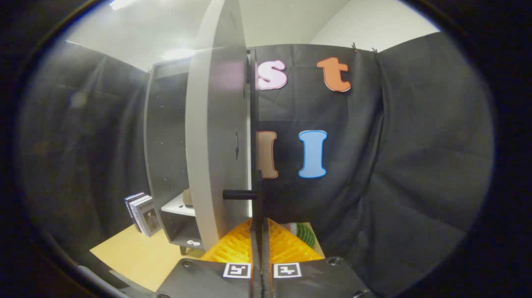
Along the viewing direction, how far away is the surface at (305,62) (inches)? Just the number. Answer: 32
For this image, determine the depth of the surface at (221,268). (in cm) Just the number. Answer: 6
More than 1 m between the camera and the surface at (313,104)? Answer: no
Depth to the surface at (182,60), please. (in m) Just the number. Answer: 0.40
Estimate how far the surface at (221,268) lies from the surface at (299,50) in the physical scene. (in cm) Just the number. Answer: 110
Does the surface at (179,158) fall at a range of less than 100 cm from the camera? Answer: yes
